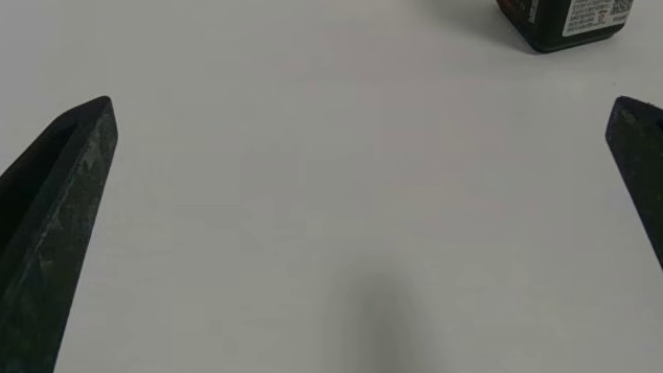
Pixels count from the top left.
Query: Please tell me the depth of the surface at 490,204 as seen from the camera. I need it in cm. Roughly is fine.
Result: 22 cm
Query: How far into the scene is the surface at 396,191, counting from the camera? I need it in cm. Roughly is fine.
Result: 23 cm
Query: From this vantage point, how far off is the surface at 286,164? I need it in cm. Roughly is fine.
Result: 24 cm
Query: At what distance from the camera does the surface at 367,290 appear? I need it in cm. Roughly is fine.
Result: 20 cm
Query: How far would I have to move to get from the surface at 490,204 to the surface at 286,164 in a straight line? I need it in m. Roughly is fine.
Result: 0.07 m
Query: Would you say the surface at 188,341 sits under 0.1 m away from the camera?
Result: no
